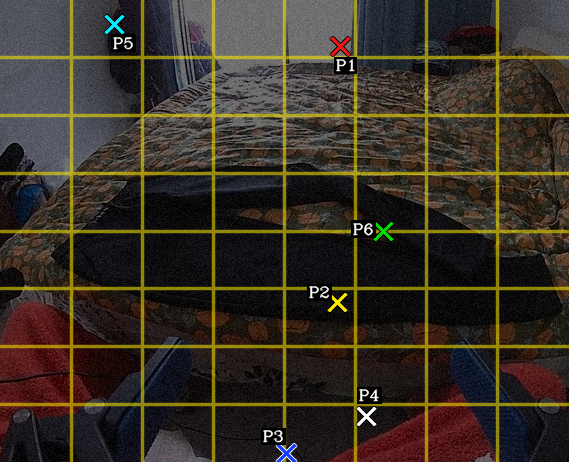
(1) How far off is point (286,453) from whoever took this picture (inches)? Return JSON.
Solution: {"result_in": 24.2}
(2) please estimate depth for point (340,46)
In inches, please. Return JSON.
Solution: {"result_in": 91.0}
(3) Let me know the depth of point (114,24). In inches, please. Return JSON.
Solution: {"result_in": 73.1}
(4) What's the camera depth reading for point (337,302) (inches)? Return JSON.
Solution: {"result_in": 15.9}
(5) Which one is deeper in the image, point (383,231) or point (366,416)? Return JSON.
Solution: {"result": "point (366,416)"}
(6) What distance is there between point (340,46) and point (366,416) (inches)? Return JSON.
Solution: {"result_in": 105.5}
